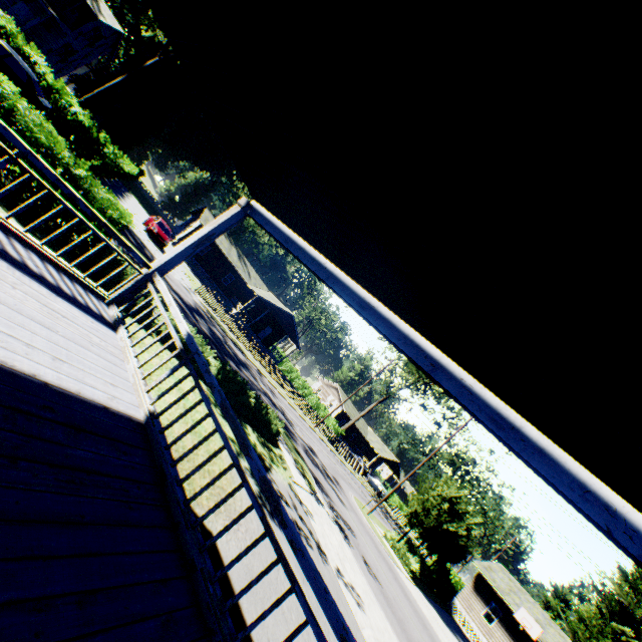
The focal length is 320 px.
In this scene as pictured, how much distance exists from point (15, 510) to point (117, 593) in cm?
97

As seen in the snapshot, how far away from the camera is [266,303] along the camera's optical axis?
4178 centimetres

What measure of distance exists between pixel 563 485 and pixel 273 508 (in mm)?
2698

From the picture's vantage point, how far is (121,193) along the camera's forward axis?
101 ft

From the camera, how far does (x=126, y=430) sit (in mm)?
3896

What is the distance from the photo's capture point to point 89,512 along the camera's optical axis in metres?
2.68

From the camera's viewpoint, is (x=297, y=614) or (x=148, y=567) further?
(x=297, y=614)

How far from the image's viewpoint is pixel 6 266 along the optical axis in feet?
13.4

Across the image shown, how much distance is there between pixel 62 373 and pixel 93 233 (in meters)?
2.83

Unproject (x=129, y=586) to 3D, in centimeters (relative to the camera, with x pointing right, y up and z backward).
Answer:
(-151, -210, -254)

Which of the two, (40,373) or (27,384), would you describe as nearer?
(27,384)

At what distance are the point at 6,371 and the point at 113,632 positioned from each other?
2331 mm

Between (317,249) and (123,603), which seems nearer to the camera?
(123,603)

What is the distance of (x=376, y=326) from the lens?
4195mm

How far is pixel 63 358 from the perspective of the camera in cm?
379

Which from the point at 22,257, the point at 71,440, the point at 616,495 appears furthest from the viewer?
the point at 22,257

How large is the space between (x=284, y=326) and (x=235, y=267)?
10.2 meters

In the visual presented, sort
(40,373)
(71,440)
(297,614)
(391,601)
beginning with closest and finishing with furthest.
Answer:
(71,440), (40,373), (297,614), (391,601)

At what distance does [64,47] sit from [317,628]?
5119 cm

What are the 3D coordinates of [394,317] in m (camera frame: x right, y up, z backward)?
(0.96, 0.05, -4.19)

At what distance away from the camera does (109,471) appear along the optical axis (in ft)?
10.5

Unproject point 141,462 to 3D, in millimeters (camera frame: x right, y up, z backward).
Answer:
(-2078, -1647, -3725)

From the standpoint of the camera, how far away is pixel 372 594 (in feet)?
38.2
